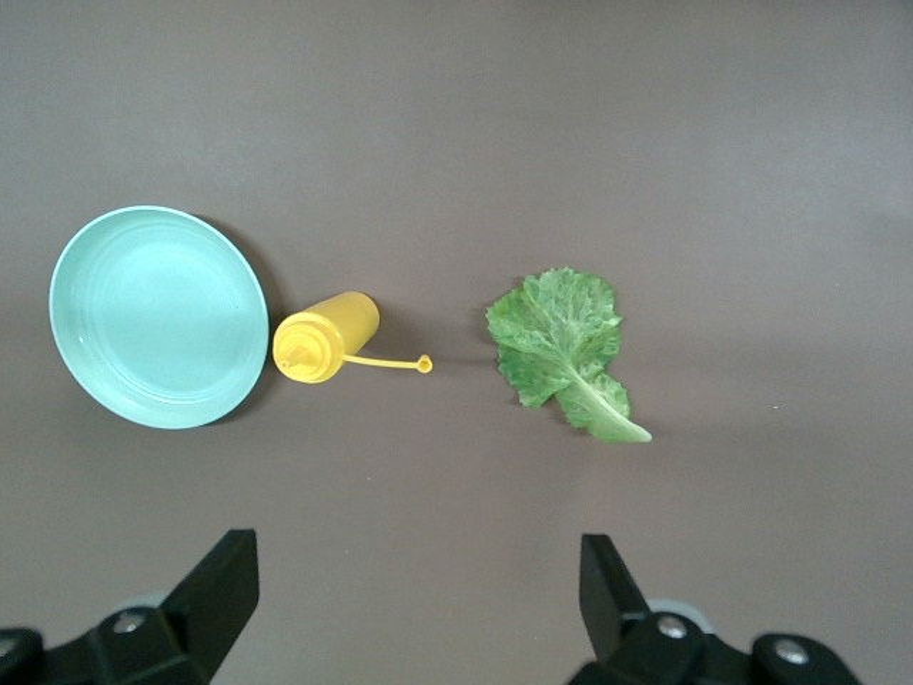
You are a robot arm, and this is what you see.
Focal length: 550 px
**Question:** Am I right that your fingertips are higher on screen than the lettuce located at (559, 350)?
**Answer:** No.

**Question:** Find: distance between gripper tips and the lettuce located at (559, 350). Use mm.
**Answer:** About 329 mm from the lettuce located at (559, 350).

